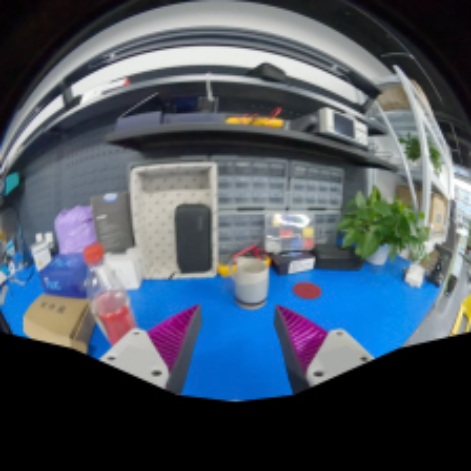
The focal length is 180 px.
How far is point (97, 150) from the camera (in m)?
0.58
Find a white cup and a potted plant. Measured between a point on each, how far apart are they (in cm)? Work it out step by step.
White cup: pixel (253, 282), depth ≈ 40.4 cm
Potted plant: pixel (385, 226), depth ≈ 50.3 cm
Gap in the image plane ≈ 52.8 cm
Depth gap = 50.3 − 40.4 = 9.9 cm
Straight-line distance = √(gap in the image plane² + depth gap²) = √(52.8² + 9.9²) = 53.7 cm
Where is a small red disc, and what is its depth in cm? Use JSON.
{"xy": [308, 289], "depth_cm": 50.1}
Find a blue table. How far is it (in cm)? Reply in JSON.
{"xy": [232, 362], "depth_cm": 27.1}
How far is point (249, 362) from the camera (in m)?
0.27
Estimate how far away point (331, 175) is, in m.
0.66
